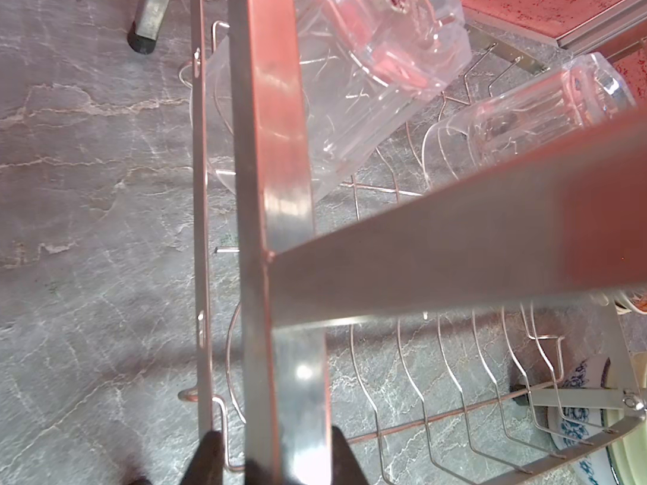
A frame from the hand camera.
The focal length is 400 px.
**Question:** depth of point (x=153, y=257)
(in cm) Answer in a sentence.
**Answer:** I'd say 20.4cm.

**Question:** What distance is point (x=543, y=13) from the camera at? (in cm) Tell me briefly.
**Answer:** Maybe 58.1cm.

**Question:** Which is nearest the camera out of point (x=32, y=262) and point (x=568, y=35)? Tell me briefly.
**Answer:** Should be point (x=32, y=262).

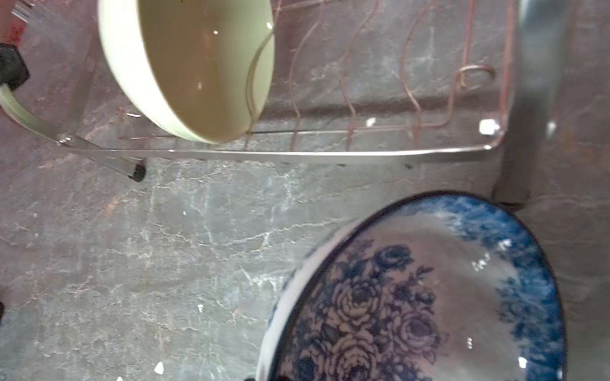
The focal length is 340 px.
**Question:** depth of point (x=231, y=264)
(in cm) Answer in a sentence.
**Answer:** I'd say 26.1cm.

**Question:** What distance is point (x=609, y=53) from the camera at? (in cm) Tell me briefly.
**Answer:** Maybe 20.3cm.

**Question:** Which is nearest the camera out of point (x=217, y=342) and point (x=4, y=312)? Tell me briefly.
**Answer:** Should be point (x=217, y=342).

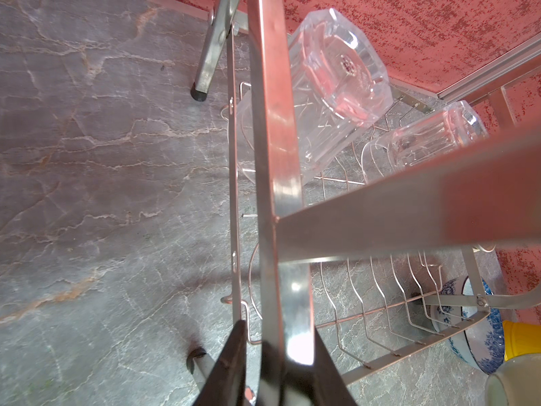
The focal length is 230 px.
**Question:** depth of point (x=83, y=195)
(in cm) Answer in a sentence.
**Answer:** I'd say 17.1cm.

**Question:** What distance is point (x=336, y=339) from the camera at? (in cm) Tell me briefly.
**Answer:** Maybe 25.2cm.

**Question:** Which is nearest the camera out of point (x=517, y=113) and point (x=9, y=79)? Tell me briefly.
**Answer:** Should be point (x=9, y=79).

